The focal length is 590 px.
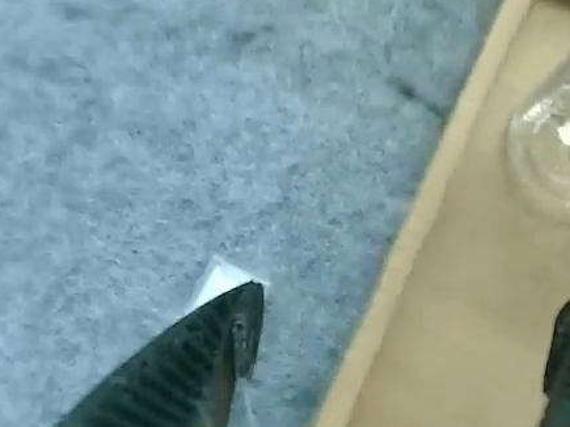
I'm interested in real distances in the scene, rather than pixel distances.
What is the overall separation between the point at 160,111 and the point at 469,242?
0.096 metres

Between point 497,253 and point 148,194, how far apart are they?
100mm

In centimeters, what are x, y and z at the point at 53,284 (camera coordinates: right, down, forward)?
(-6.7, 2.1, 17.7)

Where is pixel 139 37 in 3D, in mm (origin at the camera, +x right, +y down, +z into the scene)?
(-43, -52, 176)

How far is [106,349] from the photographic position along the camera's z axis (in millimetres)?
174

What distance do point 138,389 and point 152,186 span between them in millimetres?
92

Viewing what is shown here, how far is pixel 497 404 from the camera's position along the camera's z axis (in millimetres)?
157

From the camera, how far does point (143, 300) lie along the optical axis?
17.3 centimetres

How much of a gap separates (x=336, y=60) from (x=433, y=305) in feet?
0.243

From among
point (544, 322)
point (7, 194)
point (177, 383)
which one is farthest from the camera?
point (7, 194)

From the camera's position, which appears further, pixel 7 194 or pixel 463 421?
pixel 7 194

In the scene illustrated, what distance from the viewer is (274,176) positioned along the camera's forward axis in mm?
169

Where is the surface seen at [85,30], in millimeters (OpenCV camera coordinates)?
(-59, -55, 178)

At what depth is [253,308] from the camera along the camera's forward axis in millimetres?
116

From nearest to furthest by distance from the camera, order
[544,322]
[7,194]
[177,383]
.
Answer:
1. [177,383]
2. [544,322]
3. [7,194]

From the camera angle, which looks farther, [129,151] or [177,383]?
[129,151]

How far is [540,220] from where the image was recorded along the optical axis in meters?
0.157

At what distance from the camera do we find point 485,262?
158 millimetres

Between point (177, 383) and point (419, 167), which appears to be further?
point (419, 167)

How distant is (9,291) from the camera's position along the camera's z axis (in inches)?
7.01

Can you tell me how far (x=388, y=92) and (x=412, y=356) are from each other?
2.90 inches

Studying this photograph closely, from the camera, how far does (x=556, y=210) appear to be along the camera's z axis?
156mm
